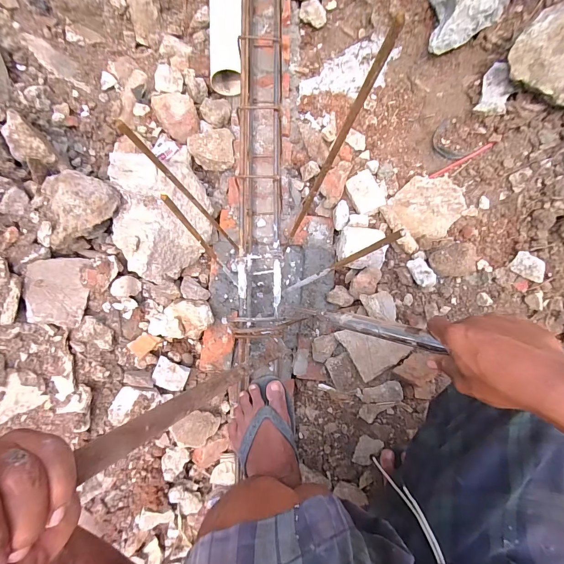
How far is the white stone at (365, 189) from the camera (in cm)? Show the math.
Edge pixels: (352, 176), (377, 211)
True size ≈ 10.8 cm
Apparent size = √((377 − 352)² + (211 − 176)²) = 43 px
Focal length ≈ 320 px
Depth = focal length × true size ÷ apparent size = 320 × 10.8 ÷ 43 = 80.4 cm
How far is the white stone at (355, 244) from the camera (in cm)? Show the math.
Edge pixels: (335, 247), (387, 247)
True size ≈ 12.2 cm
Apparent size = 387 − 335 = 52 px
Depth = focal length × true size ÷ apparent size = 320 × 12.2 ÷ 52 = 75.1 cm
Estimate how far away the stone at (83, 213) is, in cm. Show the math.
Edge pixels: (66, 170), (66, 249)
True size ≈ 15.9 cm
Apparent size = 249 − 170 = 79 px
Depth = focal length × true size ÷ apparent size = 320 × 15.9 ÷ 79 = 64.4 cm
